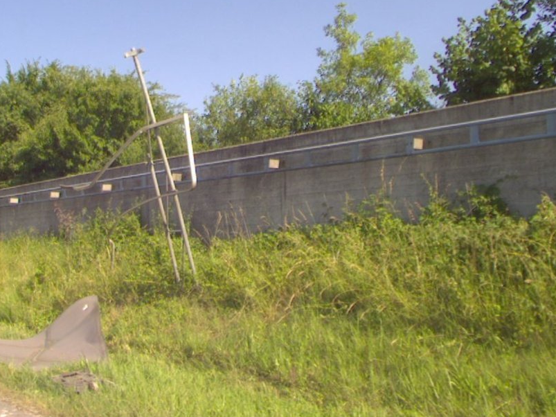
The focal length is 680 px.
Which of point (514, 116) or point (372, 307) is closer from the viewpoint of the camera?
point (372, 307)

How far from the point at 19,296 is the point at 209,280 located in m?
4.90

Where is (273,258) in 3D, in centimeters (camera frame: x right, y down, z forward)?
(-10, 68, 969)

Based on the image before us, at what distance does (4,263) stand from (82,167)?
12.3 feet

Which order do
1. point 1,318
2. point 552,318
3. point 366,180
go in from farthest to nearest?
point 1,318, point 366,180, point 552,318

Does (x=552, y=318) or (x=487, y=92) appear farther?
(x=487, y=92)

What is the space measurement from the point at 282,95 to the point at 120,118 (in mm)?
6740

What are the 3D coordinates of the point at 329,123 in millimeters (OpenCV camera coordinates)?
(811, -1349, 11712)

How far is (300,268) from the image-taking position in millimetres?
9018

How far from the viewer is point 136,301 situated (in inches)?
423

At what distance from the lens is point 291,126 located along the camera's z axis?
12549 mm

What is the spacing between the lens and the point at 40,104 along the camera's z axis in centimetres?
2286

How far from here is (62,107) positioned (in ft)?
61.7

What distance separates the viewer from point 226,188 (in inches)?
461

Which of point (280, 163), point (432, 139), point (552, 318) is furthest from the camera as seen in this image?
point (280, 163)

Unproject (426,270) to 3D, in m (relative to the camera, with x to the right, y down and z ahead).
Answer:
(1.51, 0.63, 7.54)

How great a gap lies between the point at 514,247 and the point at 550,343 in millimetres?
1036

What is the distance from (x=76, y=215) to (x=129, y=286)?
5.12 meters

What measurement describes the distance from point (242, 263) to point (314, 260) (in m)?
1.31

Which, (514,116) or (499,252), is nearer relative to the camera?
(499,252)

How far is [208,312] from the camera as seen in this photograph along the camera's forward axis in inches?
368

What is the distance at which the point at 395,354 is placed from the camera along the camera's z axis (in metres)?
7.01

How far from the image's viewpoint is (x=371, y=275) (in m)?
8.10
